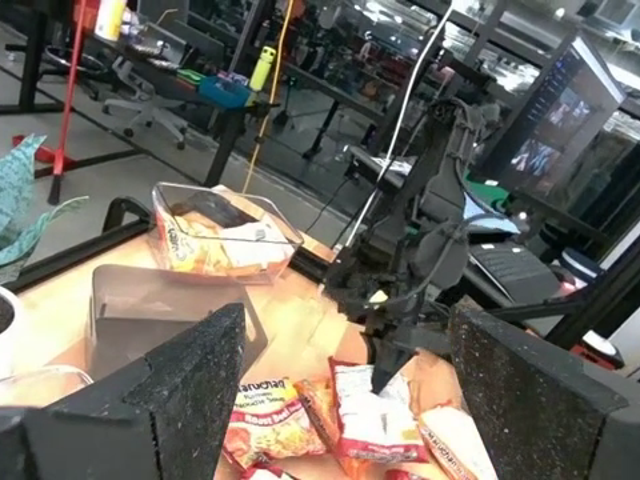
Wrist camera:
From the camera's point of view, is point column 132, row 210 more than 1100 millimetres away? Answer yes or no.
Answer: no
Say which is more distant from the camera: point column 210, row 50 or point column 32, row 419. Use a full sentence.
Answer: In terms of distance to the camera, between point column 210, row 50 and point column 32, row 419 the larger belongs to point column 210, row 50.
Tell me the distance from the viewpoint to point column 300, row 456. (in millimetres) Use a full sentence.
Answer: From where the picture was taken, point column 300, row 456 is about 506 millimetres away.
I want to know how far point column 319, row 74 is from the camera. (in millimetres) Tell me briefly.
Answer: Point column 319, row 74 sits 3563 millimetres from the camera.
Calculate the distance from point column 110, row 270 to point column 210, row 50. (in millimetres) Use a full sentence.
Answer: The segment joining point column 110, row 270 and point column 210, row 50 has a length of 2053 millimetres.
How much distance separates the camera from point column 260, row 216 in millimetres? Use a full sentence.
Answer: Looking through the camera, point column 260, row 216 is about 771 millimetres away.
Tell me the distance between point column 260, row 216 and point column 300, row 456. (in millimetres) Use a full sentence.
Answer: The Euclidean distance from point column 260, row 216 to point column 300, row 456 measures 408 millimetres.
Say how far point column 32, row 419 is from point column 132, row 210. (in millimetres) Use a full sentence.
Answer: The estimated distance from point column 132, row 210 to point column 32, row 419 is 769 millimetres.
